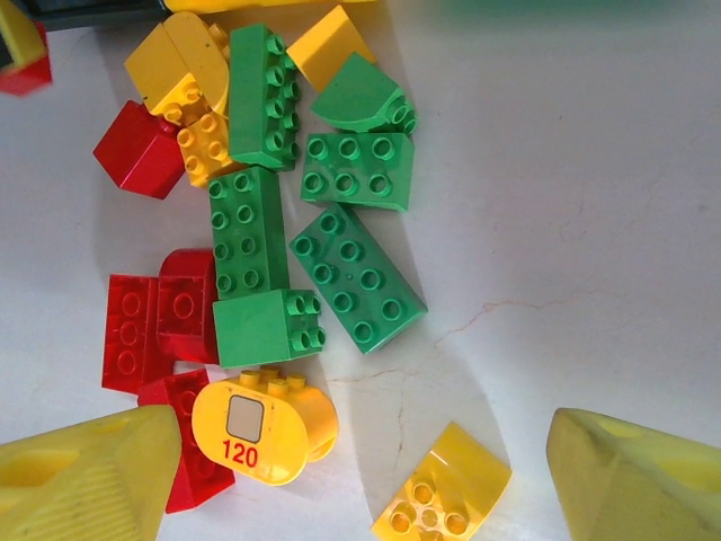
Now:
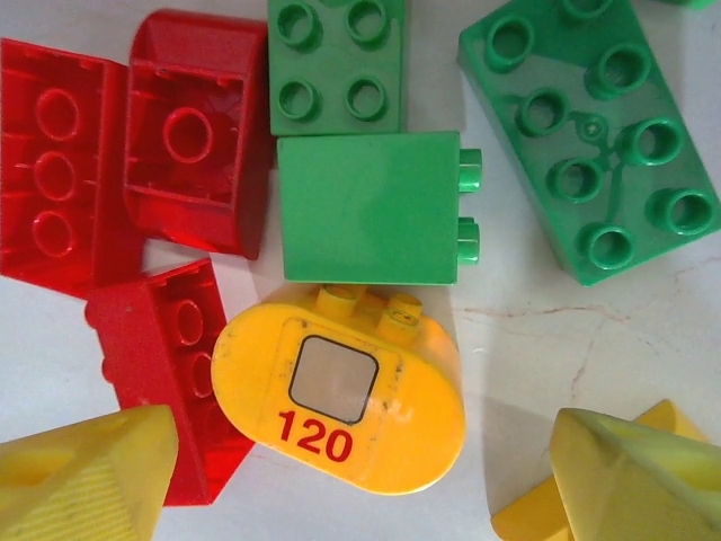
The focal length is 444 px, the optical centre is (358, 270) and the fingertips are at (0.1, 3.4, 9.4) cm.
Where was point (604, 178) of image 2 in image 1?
[356, 299]
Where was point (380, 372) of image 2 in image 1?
[265, 411]
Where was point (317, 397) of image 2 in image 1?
[239, 429]
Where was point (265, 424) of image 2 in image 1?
[217, 449]
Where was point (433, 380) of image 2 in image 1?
[289, 411]
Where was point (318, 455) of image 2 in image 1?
[242, 465]
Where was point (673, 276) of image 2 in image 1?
[433, 345]
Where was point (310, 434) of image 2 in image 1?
[238, 452]
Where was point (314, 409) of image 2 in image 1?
[238, 437]
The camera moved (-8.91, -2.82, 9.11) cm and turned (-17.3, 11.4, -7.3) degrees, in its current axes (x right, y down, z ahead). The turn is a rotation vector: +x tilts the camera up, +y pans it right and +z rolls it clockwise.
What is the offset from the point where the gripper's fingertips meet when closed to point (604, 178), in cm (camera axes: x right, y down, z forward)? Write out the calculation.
Same point in image 1: (356, 299)
Lens distortion: small
Without the rotation = (356, 299) rotated by (17.3, -11.4, 7.3) degrees = (270, 156)
Shift in x = 270 - 604 = -334 px
Pixels from centre = 270 - 358 = -88 px
Depth = (focal length * move right - pixels from centre * move ahead) / shift = (444 * (-8.91) - (-88) * 9.11) / (-334) = (-3956.04 - (-801.68)) / (-334) = -3154.36 / (-334) = 9.4 cm
Right of the camera = (x - centre x) * depth / focal length = (604 - 358) * 9.4 / 444 = 5.2 cm
Down from the camera = (y - centre y) * depth / focal length = (178 - 270) * 9.4 / 444 = -1.9 cm
From the fingertips = (right, down, depth) - fingertips = (5.2, -1.9, 9.4) - (0.1, 3.4, 9.4) = (5.1, -5.3, 0.0) cm
Is that point where the fingertips would close? no
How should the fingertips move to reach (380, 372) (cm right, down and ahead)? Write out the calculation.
Same point in image 1: (265, 411)
Lens distortion: small
Without the rotation = (265, 411) rotated by (17.3, -11.4, 7.3) degrees = (164, 258)
Shift in x = 164 - 380 = -216 px
Pixels from centre = 164 - 358 = -194 px
Depth = (focal length * move right - pixels from centre * move ahead) / shift = (444 * (-8.91) - (-194) * 9.11) / (-216) = (-3956.04 - (-1767.34)) / (-216) = -2188.7 / (-216) = 10.1 cm
Right of the camera = (x - centre x) * depth / focal length = (380 - 358) * 10.1 / 444 = 0.5 cm
Down from the camera = (y - centre y) * depth / focal length = (372 - 270) * 10.1 / 444 = 2.3 cm
From the fingertips = (right, down, depth) - fingertips = (0.5, 2.3, 10.1) - (0.1, 3.4, 9.4) = (0.4, -1.1, 0.7) cm
Is that point where the fingertips would close? maybe
